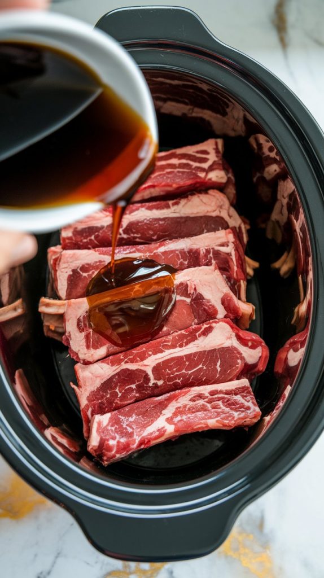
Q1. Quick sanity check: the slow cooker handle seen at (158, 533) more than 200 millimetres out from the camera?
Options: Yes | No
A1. Yes

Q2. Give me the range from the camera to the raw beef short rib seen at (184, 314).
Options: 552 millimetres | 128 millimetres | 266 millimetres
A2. 552 millimetres

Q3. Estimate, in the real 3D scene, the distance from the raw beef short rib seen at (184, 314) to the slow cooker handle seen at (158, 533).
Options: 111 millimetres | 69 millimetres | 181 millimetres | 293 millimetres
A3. 181 millimetres

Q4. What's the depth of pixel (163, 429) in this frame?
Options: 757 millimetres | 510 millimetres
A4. 510 millimetres

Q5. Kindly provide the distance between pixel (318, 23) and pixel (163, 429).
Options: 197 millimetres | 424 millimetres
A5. 424 millimetres

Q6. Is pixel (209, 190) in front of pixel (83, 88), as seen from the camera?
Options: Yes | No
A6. No

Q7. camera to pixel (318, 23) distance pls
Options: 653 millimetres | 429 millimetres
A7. 653 millimetres

